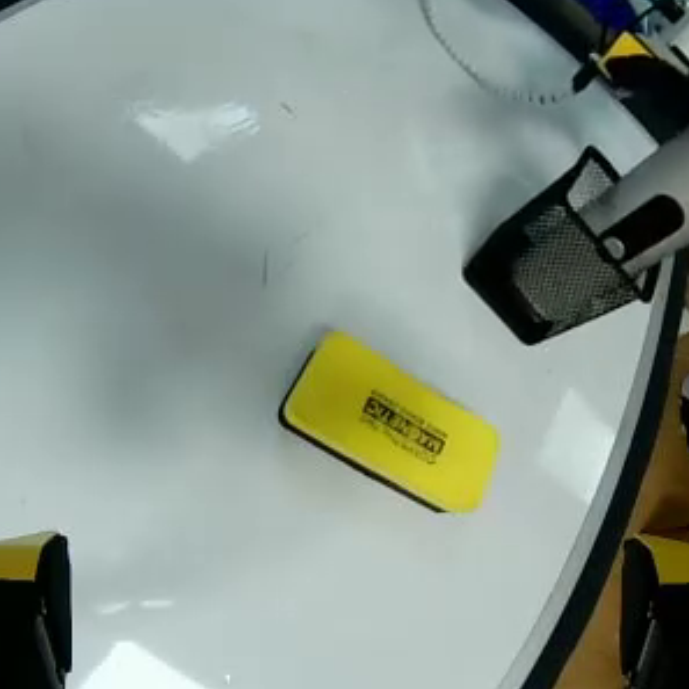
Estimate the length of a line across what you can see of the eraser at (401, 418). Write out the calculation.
True size ~ 5.1 cm
Edges: (368, 475), (423, 383)
Size in the image = sqrt((423 - 368)**2 + (475 - 383)**2) = 107 px
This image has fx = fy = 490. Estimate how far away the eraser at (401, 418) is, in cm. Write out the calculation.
Distance = focal length * true size / size in the image = 490 * 5.1 / 107 = 23.4 cm
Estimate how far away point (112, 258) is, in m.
0.23
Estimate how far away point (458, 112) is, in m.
0.37
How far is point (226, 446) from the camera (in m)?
0.22
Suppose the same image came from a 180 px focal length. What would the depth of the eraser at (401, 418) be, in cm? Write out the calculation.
Distance = focal length * true size / size in the image = 180 * 5.1 / 107 = 8.6 cm
